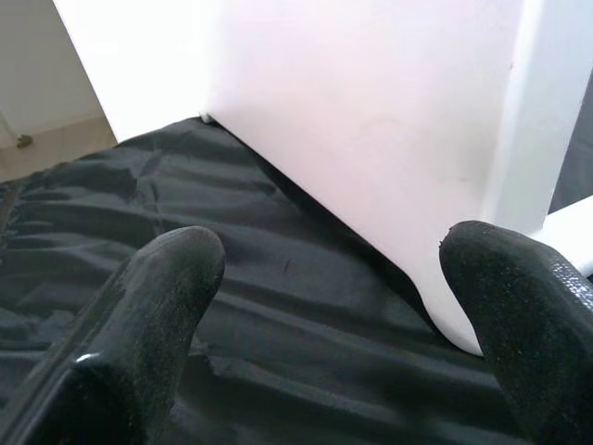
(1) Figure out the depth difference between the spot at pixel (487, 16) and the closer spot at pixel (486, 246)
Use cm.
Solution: Roughly 3.7 cm
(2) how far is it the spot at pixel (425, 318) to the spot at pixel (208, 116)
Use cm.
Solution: Roughly 45.1 cm
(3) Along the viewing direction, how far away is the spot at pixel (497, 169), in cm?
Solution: Roughly 13.5 cm
